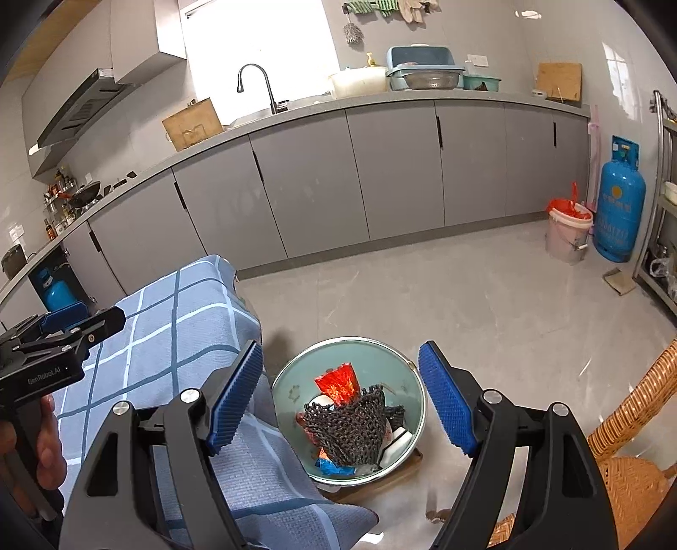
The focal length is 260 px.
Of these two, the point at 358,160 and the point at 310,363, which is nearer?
the point at 310,363

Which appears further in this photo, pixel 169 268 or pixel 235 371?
pixel 169 268

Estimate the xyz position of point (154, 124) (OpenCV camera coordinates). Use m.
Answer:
(-1.315, -1.094, 1.268)

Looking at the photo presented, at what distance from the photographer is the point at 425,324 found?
2.973 feet

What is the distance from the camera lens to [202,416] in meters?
0.07

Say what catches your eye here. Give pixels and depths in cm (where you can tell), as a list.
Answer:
- red wrapper (338, 380): 35.0 cm
- dark mesh net (348, 425)
- green bin (405, 372): 34.1 cm

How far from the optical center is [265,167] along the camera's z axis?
1.06m

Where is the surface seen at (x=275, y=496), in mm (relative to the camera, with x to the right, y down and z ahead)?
(-54, 185, 159)

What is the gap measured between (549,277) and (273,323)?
1.27 meters

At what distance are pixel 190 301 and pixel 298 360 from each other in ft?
0.72

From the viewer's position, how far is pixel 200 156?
38.87 inches

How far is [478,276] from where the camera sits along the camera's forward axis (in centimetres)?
103.9

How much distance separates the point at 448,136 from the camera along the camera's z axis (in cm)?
100.4

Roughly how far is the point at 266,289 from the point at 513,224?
1.46 m

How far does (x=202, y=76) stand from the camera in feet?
3.80

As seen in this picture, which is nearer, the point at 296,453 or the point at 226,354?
the point at 226,354

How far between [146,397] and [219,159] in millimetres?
1069

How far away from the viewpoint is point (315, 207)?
1184mm
